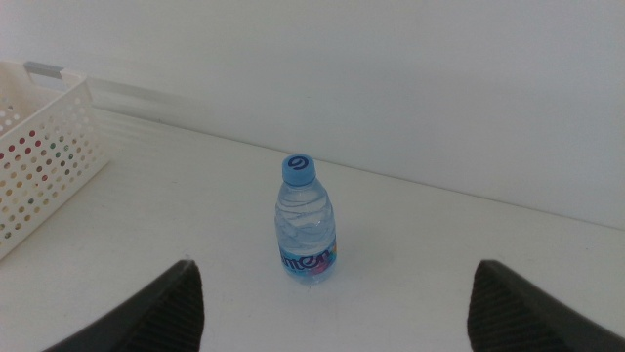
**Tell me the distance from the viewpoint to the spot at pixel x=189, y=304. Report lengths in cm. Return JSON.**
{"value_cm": 11}

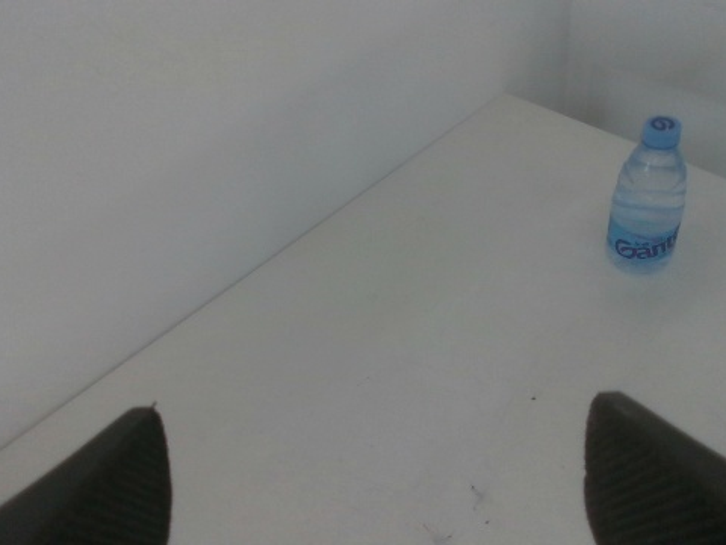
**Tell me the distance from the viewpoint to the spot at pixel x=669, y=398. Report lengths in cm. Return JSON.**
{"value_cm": 60}

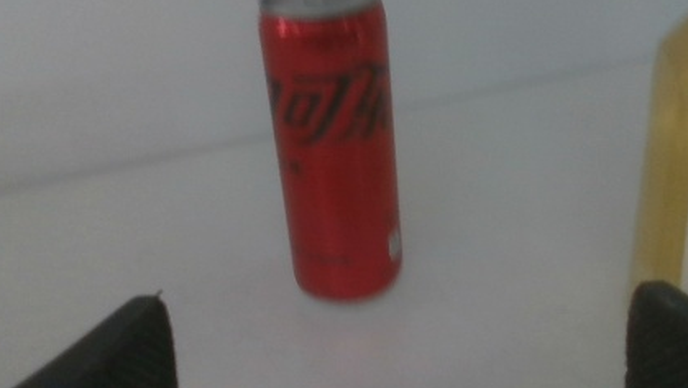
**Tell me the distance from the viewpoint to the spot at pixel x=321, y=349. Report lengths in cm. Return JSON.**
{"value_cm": 35}

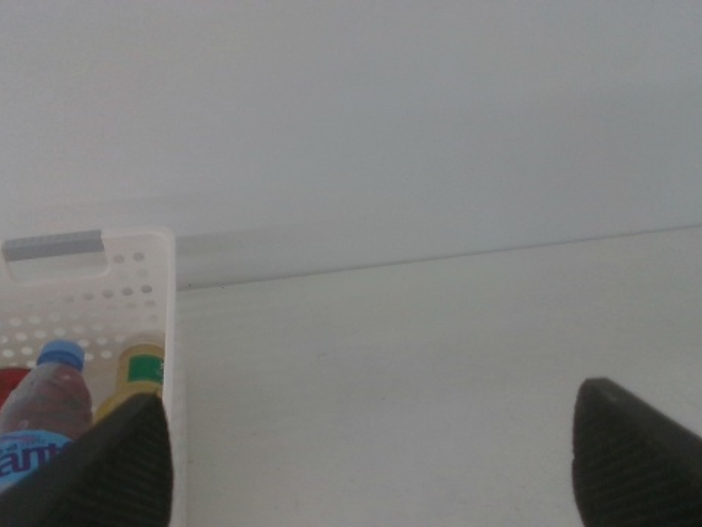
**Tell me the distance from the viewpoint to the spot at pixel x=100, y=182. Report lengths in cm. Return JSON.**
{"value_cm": 59}

